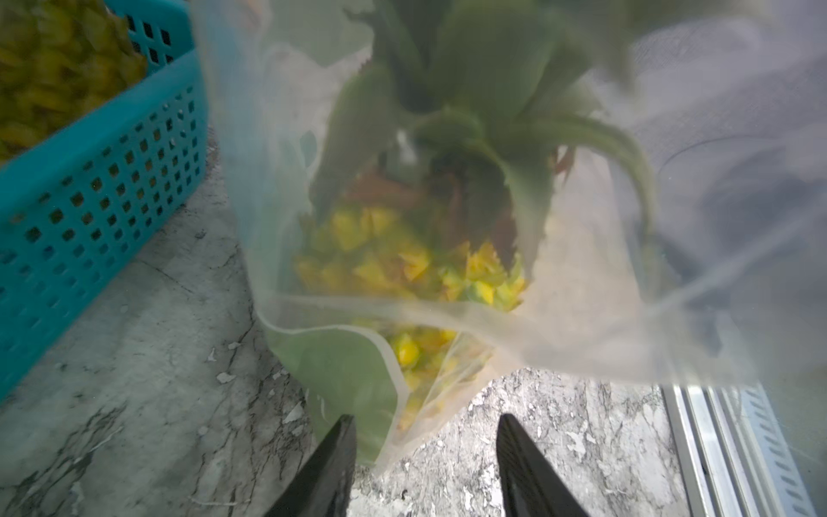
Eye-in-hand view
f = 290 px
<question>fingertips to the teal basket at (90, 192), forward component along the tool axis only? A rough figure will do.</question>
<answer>about 0.07 metres</answer>
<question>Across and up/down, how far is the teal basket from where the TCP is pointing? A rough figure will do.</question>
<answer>left 0.15 metres / up 0.06 metres</answer>
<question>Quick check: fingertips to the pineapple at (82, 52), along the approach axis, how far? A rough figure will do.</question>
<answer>about 0.10 metres</answer>
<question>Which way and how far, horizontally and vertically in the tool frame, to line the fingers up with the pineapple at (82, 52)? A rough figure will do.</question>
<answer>left 0.16 metres / up 0.11 metres</answer>
